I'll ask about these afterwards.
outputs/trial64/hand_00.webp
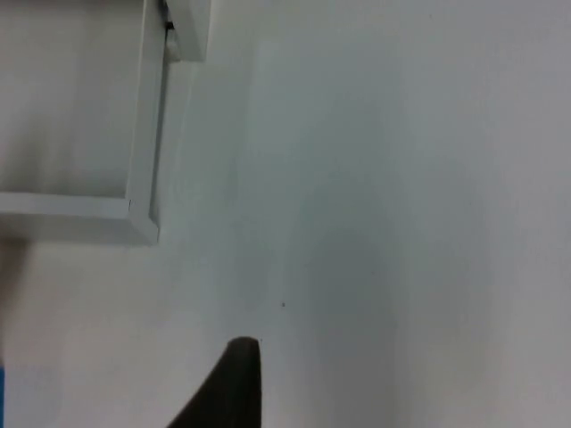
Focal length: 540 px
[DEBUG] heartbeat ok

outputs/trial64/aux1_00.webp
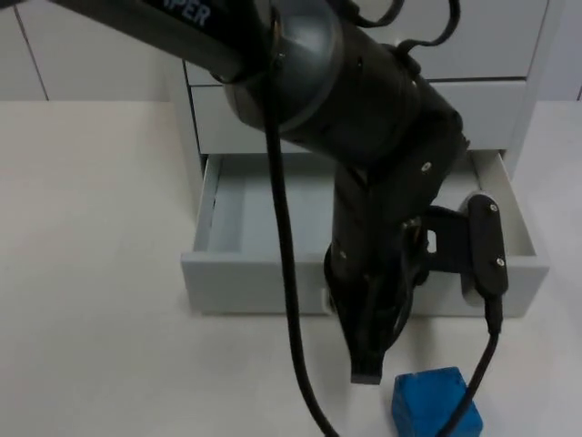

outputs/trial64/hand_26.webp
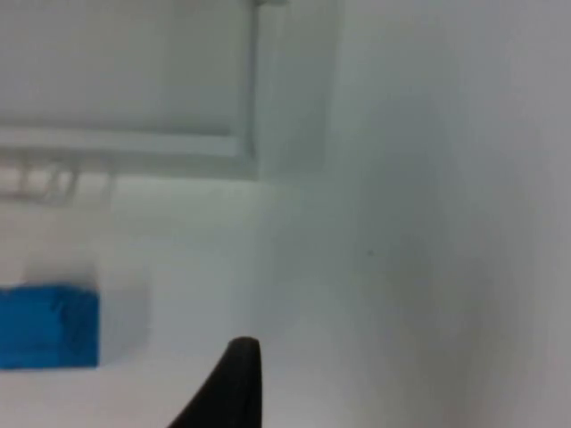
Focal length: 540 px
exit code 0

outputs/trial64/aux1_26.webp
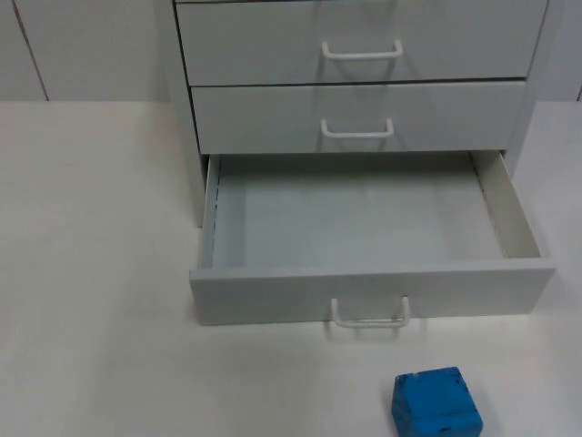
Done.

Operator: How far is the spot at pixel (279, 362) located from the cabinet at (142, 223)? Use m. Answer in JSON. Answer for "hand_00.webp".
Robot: {"value_m": 0.126}
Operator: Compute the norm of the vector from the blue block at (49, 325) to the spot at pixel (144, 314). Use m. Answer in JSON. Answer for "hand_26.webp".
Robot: {"value_m": 0.067}
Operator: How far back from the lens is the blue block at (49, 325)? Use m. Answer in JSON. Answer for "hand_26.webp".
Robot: {"value_m": 0.306}
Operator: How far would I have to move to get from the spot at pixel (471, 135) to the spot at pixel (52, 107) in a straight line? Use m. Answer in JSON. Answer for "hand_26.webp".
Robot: {"value_m": 0.302}
